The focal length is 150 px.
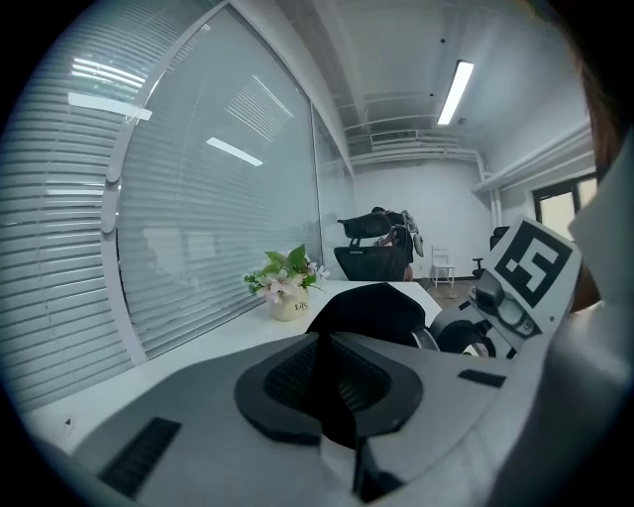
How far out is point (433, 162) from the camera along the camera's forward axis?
2.48m

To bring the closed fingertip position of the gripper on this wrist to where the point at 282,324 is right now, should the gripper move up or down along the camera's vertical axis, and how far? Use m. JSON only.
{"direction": "down", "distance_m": 0.135}

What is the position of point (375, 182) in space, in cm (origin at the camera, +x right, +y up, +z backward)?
(123.4, 160.2, -298.6)

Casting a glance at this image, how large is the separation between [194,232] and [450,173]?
4.12 m

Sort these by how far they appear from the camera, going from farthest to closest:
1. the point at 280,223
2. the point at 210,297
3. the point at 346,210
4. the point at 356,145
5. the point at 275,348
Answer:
the point at 356,145
the point at 346,210
the point at 280,223
the point at 210,297
the point at 275,348

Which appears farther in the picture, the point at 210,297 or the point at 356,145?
the point at 356,145

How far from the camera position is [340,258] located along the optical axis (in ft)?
3.47

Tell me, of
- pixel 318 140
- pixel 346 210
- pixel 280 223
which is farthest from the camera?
pixel 346 210

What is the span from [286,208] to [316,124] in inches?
46.30

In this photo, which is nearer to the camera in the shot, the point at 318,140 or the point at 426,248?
the point at 318,140

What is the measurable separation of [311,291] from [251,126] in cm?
77.6

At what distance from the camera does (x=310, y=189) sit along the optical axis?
3.322 ft

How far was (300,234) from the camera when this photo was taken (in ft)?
2.85

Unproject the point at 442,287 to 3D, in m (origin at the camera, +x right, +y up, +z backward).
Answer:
(2.394, -0.640, -2.405)

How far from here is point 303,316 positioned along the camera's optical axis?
1.374 feet

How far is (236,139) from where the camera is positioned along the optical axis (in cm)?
42.7

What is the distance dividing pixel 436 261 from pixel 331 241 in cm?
272.7

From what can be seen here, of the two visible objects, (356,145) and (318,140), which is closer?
(318,140)

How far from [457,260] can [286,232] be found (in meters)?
3.57

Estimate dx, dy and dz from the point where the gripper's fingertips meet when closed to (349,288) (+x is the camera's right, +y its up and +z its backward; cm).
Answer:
(12.5, -10.0, -55.0)

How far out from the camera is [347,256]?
97.7 cm

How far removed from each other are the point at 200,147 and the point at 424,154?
3594 mm

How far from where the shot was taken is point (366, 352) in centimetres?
7.3

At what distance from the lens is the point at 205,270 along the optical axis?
354 mm

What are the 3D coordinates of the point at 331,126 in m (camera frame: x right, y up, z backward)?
(0.152, 1.730, -1.625)

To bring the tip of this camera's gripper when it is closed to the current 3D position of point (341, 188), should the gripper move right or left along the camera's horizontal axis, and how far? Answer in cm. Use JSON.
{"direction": "right", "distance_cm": 28.8}

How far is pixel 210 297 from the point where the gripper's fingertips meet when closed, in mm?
411
